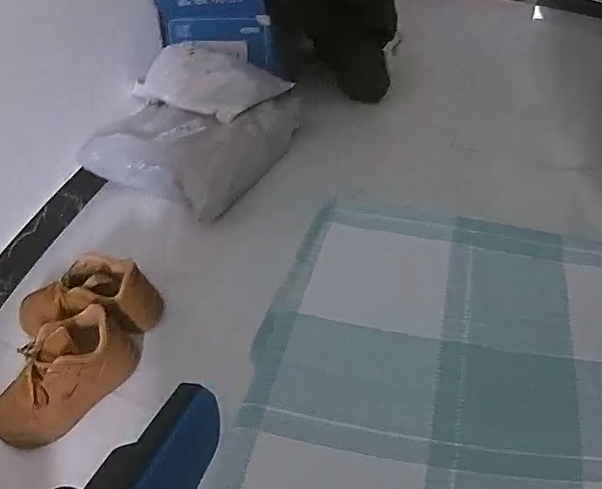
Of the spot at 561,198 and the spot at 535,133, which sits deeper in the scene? spot at 535,133
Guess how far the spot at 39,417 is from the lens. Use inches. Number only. 25.5
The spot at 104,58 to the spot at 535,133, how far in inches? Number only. 41.1
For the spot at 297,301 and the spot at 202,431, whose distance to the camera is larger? spot at 297,301
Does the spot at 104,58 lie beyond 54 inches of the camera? Nope.
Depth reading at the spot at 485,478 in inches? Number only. 7.8
